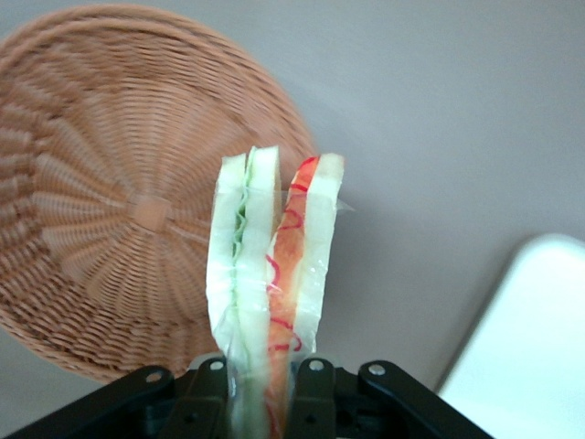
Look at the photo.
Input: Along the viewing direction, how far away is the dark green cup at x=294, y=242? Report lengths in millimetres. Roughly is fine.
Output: Dark green cup not visible
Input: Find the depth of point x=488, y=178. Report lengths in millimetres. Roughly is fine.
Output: 306 mm
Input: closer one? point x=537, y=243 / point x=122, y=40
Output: Point x=122, y=40
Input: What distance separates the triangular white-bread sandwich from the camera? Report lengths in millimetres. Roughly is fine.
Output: 130 mm
